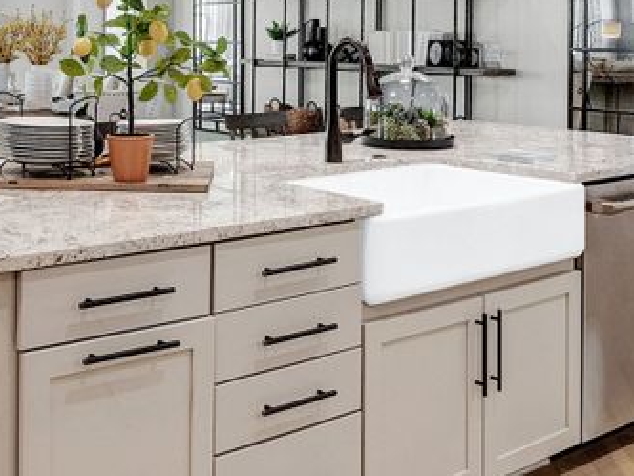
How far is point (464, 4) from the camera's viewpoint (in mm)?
6499

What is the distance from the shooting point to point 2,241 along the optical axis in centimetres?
173

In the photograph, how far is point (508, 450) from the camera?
279cm

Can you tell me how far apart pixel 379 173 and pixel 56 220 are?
1363 mm

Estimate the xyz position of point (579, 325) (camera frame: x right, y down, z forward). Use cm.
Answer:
(69, 23, 298)

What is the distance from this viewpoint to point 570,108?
6007mm

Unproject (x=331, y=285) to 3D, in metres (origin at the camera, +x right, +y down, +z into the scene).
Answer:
(0.02, 0.10, 2.23)

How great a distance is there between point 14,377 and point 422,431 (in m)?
1.14

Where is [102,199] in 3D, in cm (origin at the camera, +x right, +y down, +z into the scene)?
(-49, -9, 223)

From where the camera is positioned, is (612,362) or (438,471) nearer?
(438,471)

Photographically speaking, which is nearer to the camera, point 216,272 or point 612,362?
point 216,272

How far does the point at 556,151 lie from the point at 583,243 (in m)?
0.64

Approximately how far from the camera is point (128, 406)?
6.14 feet

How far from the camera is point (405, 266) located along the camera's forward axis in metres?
2.36

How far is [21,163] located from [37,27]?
5.08 metres

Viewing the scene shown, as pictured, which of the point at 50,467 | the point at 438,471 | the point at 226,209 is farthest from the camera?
the point at 438,471

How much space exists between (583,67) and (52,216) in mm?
4527

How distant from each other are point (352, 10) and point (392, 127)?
3947 millimetres

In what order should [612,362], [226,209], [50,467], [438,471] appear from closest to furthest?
[50,467] → [226,209] → [438,471] → [612,362]

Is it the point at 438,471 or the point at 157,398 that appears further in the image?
the point at 438,471

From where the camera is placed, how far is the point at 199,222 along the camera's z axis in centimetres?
198

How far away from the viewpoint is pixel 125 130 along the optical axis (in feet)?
8.05

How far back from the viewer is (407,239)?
7.72ft
